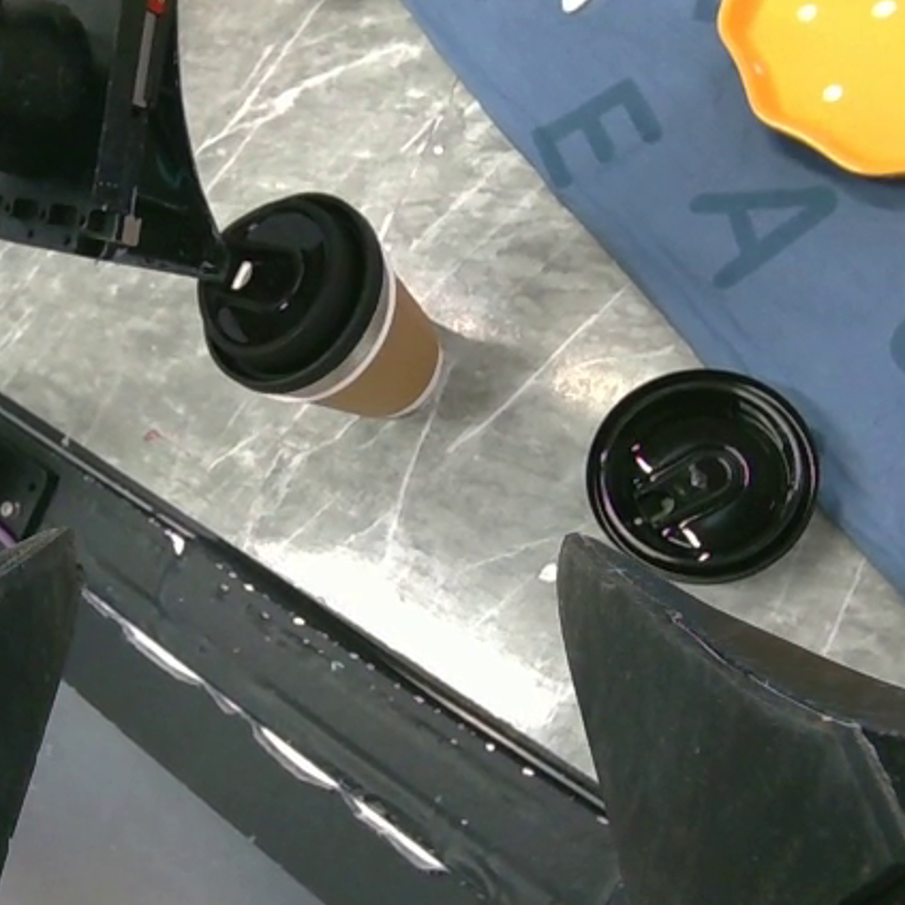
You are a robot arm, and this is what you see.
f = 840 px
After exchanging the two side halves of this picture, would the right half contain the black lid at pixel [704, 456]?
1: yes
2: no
2
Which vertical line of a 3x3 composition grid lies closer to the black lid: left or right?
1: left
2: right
2
